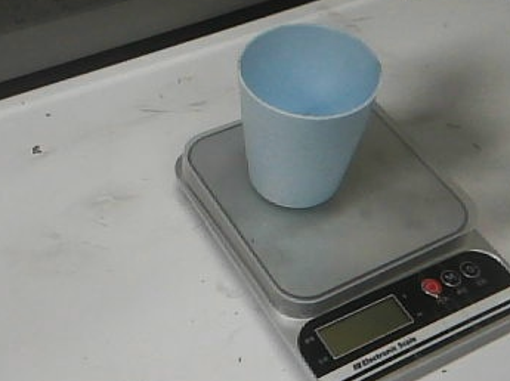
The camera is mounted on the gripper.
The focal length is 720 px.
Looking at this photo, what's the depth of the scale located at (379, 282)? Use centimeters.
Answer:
About 42.0 centimeters.
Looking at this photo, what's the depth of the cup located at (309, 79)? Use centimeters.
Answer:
About 42.1 centimeters.
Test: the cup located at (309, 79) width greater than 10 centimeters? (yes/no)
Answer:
No.
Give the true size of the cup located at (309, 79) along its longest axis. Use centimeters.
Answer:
My estimate is 10.0 centimeters.
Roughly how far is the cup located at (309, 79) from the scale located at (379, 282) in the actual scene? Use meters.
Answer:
About 0.125 meters.
